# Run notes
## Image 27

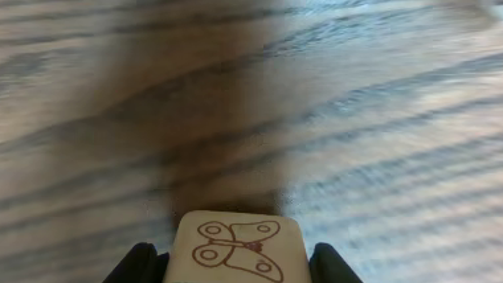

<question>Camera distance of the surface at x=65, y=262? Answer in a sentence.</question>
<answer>It's 13cm away.</answer>
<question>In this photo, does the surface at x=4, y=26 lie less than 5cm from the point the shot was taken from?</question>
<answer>No</answer>
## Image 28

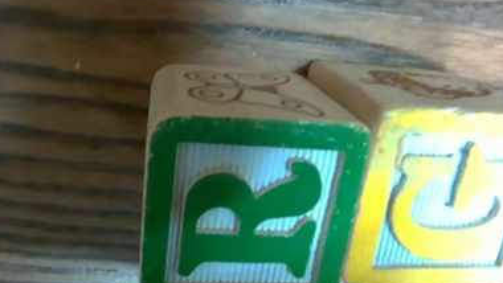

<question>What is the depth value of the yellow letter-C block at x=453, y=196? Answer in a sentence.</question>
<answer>I'd estimate 7cm.</answer>
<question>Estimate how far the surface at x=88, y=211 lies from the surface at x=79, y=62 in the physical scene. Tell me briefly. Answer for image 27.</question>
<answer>approx 4cm</answer>
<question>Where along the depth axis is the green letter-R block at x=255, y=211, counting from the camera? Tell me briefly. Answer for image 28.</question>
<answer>Around 6cm.</answer>
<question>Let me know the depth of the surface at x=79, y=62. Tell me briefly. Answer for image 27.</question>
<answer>Roughly 11cm from the viewpoint.</answer>
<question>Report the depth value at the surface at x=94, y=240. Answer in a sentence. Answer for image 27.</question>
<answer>The camera is 12cm from the surface at x=94, y=240.</answer>
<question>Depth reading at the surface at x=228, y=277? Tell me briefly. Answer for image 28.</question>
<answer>About 6cm from the camera.</answer>
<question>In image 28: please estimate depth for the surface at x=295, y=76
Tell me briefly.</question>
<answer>Around 8cm.</answer>
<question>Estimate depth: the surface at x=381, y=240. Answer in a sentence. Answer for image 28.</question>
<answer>The surface at x=381, y=240 sits about 7cm away.</answer>
